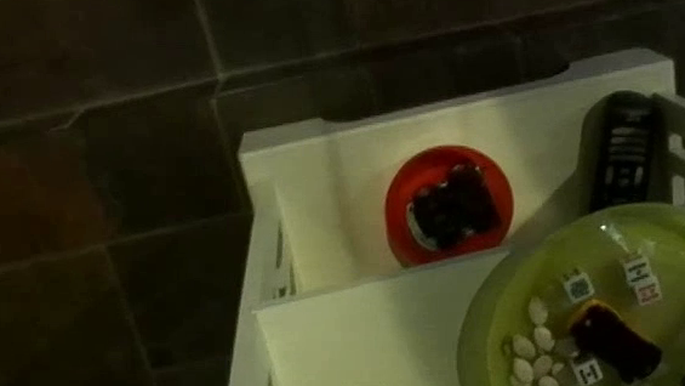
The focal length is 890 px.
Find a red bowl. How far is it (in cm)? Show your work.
Position in the image: (440, 165)
Opposite edges: (385, 215), (510, 187)
Size in the image = sqrt((510 - 385)^2 + (215 - 187)^2) = 128 px
Actual size: about 11.8 cm
Depth = focal length * actual size / size in the image = 890 * 11.8 / 128 = 82.0 cm
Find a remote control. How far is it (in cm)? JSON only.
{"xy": [623, 151], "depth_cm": 82.0}
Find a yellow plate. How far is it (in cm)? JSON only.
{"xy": [671, 316], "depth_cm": 56.6}
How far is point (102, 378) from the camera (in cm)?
100.6
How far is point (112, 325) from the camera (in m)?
0.983
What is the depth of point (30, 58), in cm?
94.4
